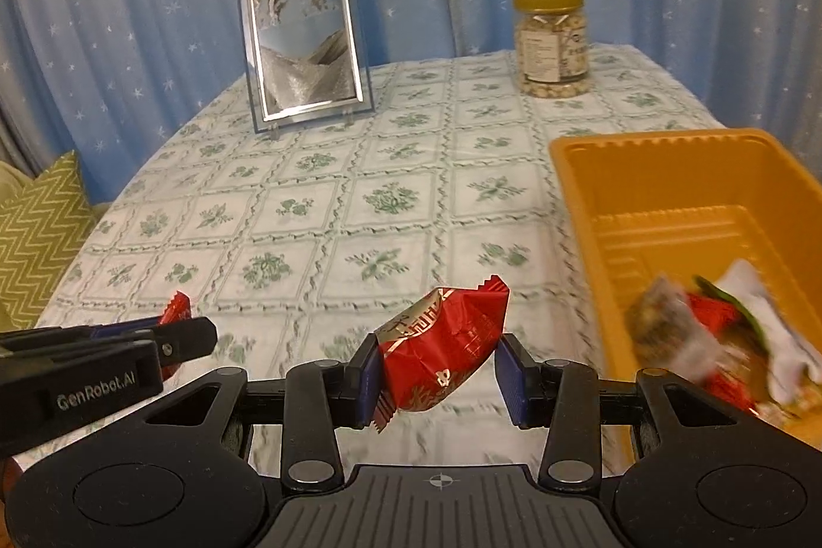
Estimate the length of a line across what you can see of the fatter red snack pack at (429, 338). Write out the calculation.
Actual size ≈ 2.9 cm
Endpoints: (408, 308), (460, 383)
Apparent size = √((460 - 408)² + (383 - 308)²) = 91 px
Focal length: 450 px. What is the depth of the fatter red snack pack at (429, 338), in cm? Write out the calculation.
Distance = focal length · actual size / apparent size = 450 · 2.9 / 91 = 14.3 cm
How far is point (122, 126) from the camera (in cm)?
92.9
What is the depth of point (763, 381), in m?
0.199
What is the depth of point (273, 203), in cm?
43.9
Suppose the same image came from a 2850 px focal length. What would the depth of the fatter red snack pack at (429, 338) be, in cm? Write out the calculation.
Distance = focal length · actual size / apparent size = 2850 · 2.9 / 91 = 90.8 cm
